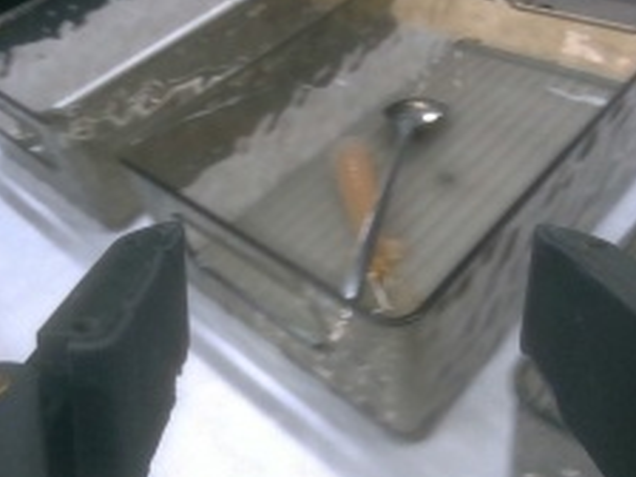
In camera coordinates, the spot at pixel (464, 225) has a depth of 29.9 cm.
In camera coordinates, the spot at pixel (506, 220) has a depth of 19.7 cm.
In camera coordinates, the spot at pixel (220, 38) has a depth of 33.3 cm.
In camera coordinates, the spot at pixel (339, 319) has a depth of 19.3 cm.
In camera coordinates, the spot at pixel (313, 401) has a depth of 24.8 cm.
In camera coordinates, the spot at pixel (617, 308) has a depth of 7.7 cm.
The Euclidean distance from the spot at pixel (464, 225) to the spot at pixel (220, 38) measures 16.5 cm.
